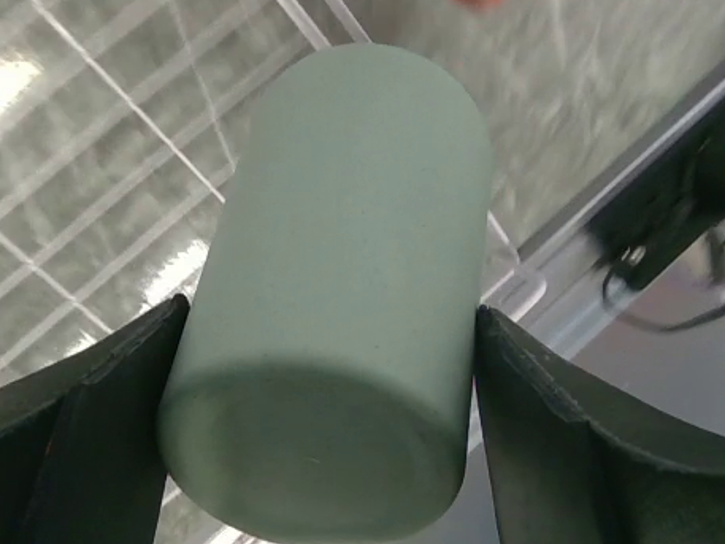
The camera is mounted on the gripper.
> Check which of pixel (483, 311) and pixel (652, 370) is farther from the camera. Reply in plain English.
Measured from the camera, the farther of pixel (483, 311) and pixel (652, 370) is pixel (652, 370).
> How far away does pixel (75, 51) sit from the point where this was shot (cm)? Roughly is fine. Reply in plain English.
The depth of pixel (75, 51) is 30 centimeters.
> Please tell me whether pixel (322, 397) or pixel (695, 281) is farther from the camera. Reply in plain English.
Seen from the camera, of pixel (322, 397) and pixel (695, 281) the further one is pixel (695, 281).
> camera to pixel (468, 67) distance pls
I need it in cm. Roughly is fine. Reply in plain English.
In this image, the depth of pixel (468, 67) is roughly 37 centimeters.
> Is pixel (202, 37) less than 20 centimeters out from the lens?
no
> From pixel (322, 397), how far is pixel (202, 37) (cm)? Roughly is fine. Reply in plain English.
Measured in 3D, the distance from pixel (322, 397) to pixel (202, 37) is 26 centimeters.
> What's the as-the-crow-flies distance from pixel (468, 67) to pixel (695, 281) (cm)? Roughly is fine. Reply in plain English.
The distance separating pixel (468, 67) and pixel (695, 281) is roughly 25 centimeters.
